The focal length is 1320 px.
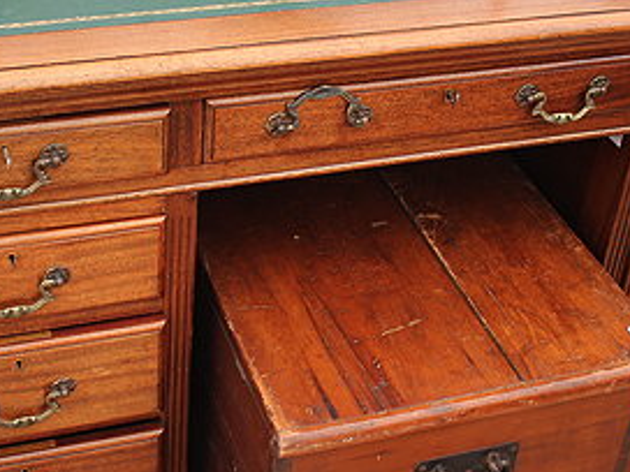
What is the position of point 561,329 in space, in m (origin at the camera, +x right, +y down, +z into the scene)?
(0.33, 0.12, 1.76)

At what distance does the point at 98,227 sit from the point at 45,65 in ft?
0.81

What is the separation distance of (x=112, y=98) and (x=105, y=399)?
1.54 feet

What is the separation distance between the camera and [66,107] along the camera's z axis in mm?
1441

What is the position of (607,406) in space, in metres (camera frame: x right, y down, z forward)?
(0.39, 0.23, 1.75)

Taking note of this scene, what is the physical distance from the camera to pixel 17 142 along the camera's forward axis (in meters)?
1.44

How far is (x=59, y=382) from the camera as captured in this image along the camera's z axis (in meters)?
1.69

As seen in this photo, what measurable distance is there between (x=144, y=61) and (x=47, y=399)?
1.67ft

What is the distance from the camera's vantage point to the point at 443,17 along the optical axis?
1.56 meters

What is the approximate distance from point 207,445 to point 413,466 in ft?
1.23

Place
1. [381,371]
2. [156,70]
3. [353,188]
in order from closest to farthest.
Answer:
[156,70], [381,371], [353,188]

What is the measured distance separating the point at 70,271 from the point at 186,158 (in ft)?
0.66

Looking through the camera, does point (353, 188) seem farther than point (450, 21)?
Yes

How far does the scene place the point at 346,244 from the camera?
6.14ft

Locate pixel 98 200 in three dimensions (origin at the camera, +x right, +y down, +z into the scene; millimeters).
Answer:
(-252, -42, 1534)

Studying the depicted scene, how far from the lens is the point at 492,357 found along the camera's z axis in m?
1.70

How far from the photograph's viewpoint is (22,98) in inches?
54.6

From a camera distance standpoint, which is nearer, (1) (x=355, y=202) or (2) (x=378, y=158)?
(2) (x=378, y=158)

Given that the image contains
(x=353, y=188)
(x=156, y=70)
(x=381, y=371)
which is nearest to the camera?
(x=156, y=70)

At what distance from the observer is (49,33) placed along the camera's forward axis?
4.74 feet

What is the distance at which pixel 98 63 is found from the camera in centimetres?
140

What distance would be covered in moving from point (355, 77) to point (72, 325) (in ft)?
1.56

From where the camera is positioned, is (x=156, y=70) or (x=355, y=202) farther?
(x=355, y=202)
